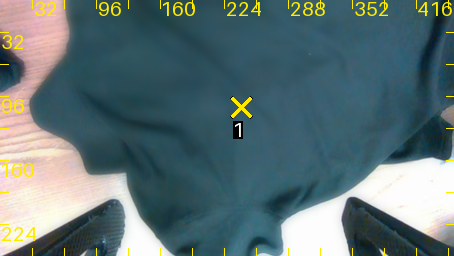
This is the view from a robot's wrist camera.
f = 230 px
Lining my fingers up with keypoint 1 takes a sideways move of 1.7 centimetres to the right.
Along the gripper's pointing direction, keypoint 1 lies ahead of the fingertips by 22.6 centimetres.
